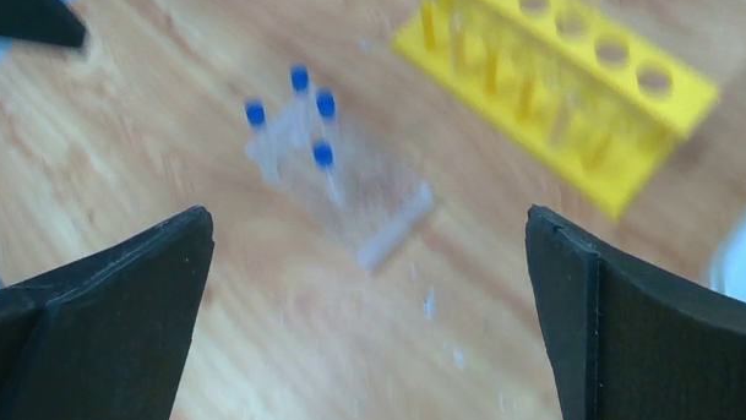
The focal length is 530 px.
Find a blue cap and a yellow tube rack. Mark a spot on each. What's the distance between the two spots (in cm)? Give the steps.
Blue cap: at (298, 72), depth ≈ 37.4 cm
Yellow tube rack: at (591, 97), depth ≈ 37.3 cm
Gap across the image ≈ 20.8 cm
Depth gap = 37.4 − 37.3 = 0.1 cm
Distance = √(gap across the image² + depth gap²) = √(20.8² + 0.1²) = 20.8 cm
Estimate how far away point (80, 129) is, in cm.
48.1
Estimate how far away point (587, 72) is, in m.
0.343
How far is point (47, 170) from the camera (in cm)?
46.8
